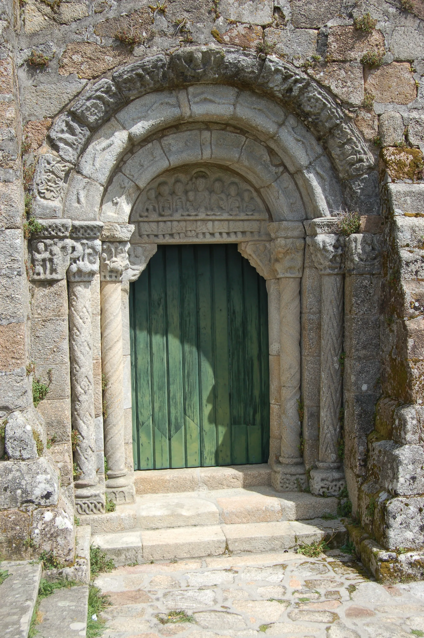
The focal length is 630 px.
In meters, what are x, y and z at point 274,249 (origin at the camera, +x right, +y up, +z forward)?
(0.54, 0.60, 5.41)

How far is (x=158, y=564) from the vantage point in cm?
481

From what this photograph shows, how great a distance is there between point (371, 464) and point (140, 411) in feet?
6.73

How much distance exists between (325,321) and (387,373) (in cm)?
66

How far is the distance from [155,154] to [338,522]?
3373 millimetres

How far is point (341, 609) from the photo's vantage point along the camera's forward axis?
4.14 meters

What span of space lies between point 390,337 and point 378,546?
1.57 meters

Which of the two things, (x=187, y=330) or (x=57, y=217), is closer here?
(x=57, y=217)

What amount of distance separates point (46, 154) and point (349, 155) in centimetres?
239

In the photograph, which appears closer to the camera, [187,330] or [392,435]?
[392,435]

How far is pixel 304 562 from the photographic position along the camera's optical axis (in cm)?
481

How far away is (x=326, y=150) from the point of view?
5195 mm

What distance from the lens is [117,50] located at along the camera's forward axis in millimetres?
4770

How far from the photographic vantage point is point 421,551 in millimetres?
4500

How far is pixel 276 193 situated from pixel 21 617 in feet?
12.0

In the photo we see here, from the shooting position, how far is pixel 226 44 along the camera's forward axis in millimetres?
4855

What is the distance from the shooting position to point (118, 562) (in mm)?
4770

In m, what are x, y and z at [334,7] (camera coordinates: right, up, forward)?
(0.98, 2.47, 4.98)

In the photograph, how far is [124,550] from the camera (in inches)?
188

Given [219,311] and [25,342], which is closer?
[25,342]

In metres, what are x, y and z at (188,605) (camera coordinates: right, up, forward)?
(-0.16, -1.93, 4.22)
